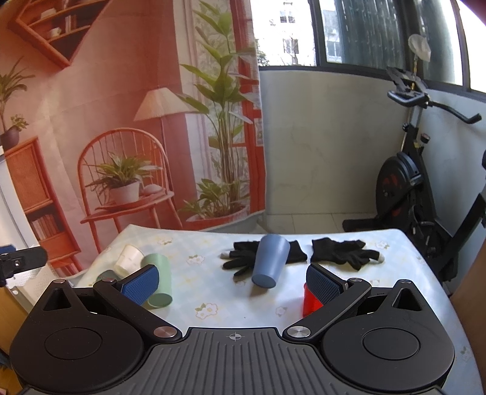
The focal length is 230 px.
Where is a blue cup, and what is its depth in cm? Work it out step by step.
Position in the image: (274, 247)
Endpoints: (264, 287), (277, 234)
Apparent size = sqrt((277 - 264)^2 + (287 - 234)^2) = 55 px
True size: about 11.3 cm
Distance = focal length * true size / apparent size = 230 * 11.3 / 55 = 47.3 cm
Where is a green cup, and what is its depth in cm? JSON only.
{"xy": [161, 298], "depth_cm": 39.3}
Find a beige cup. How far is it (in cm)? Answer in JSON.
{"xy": [130, 258], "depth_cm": 47.9}
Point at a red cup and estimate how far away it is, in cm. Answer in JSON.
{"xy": [309, 306], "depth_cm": 34.0}
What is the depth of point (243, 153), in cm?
105.5
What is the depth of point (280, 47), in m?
1.099
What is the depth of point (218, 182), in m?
1.066
